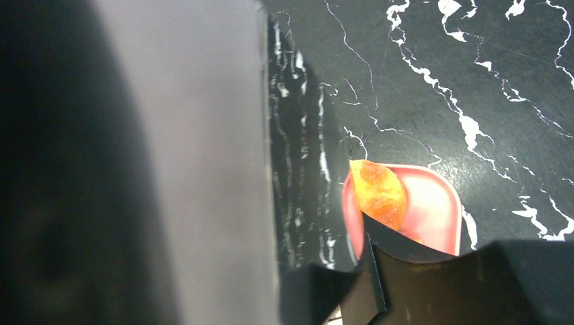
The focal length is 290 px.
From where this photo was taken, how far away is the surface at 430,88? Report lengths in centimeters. ~24.5 centimeters
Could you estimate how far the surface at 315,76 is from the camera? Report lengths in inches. ~11.6 inches
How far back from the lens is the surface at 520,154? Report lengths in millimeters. ~212 millimeters
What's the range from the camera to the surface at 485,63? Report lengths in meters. ~0.229 meters
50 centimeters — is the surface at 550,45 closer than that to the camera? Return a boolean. true
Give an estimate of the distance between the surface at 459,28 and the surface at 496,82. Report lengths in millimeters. ~56 millimeters
